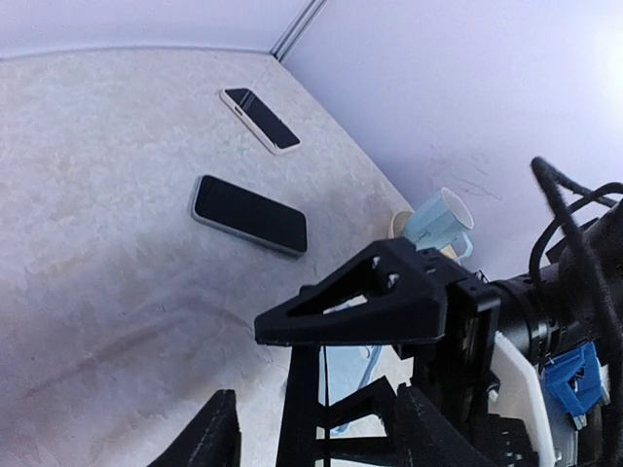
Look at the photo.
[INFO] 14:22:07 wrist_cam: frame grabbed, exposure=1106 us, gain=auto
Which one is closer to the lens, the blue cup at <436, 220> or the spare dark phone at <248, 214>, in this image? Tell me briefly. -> It looks like the spare dark phone is nearer.
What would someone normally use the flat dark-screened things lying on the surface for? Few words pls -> Calls, messages and apps
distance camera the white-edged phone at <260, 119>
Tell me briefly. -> 20.7 inches or so.
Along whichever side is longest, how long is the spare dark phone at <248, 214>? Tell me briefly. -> It's 6.0 inches long.
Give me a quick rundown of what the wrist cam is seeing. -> A black gripper reaches in from the lower right over a pale, mottled surface. Two phones lie further back on the surface, with cups off to the right, partly hidden by the gripper. A plain pale wall or panel runs behind it all, and there's a dark cable at the right edge.
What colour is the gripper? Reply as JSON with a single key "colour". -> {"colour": "black"}
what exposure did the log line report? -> 1106 us
